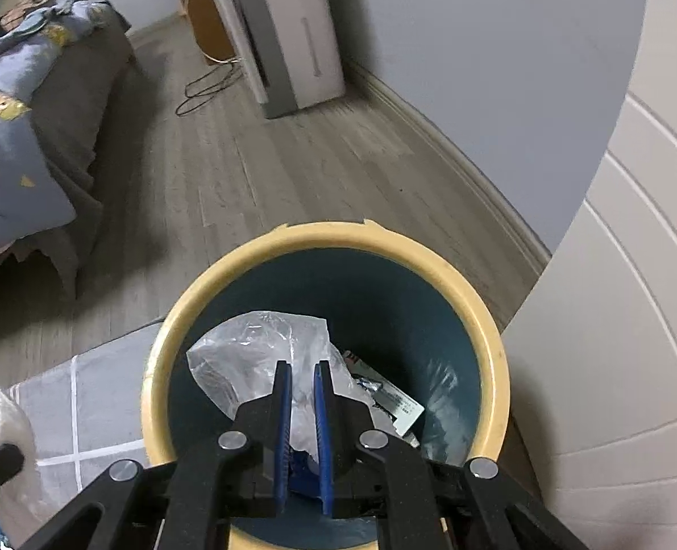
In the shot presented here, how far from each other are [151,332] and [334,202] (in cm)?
45.2

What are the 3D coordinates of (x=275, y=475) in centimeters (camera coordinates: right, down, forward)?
(-1.3, 4.4, 6.7)

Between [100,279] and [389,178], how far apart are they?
0.662 metres

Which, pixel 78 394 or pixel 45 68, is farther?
pixel 45 68

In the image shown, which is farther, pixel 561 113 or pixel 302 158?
pixel 302 158

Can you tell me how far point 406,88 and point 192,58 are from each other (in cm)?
122.7

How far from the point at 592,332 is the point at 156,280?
688mm

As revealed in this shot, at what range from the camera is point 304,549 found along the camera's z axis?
168 mm

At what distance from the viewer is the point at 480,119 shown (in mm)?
486

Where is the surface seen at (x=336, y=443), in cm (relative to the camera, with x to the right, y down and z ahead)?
(0.0, 4.1, 7.8)

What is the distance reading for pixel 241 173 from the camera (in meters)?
0.754

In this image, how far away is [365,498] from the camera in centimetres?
6.3

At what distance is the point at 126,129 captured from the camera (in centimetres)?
103.1

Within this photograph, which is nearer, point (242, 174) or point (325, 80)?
point (242, 174)

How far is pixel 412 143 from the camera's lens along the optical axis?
2.355ft

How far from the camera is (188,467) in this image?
0.205ft

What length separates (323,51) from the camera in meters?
0.754
